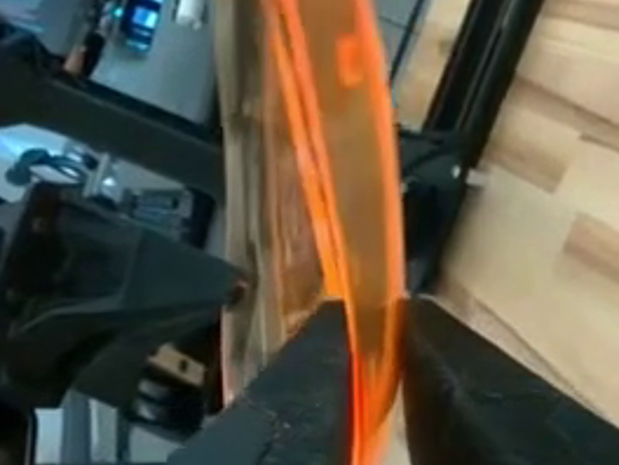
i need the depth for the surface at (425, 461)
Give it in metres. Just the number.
0.093
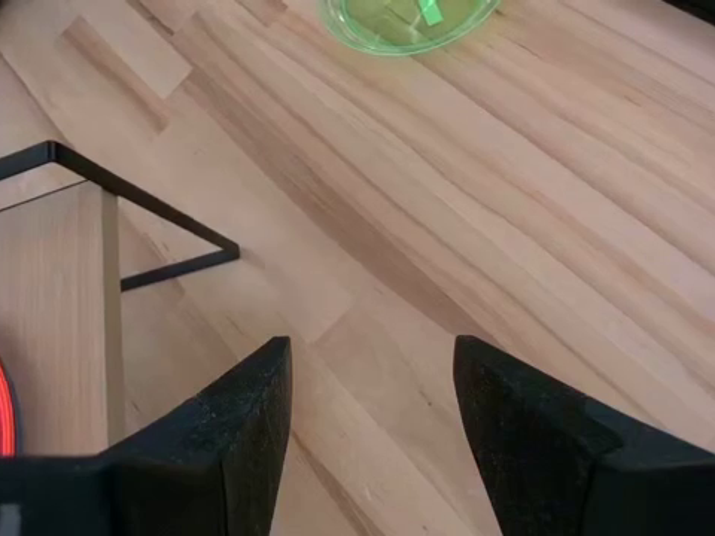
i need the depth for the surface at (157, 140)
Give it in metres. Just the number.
0.427
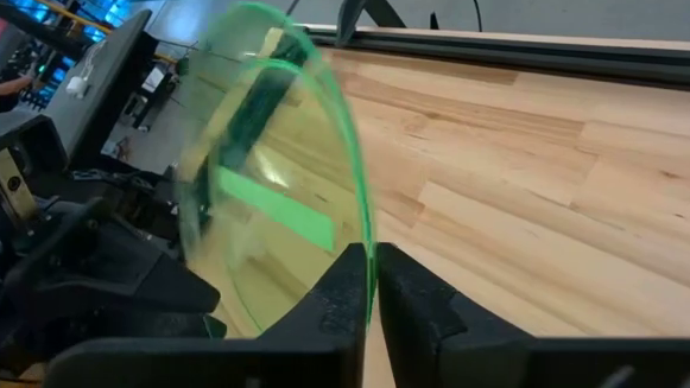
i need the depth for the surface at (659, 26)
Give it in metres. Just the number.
1.132
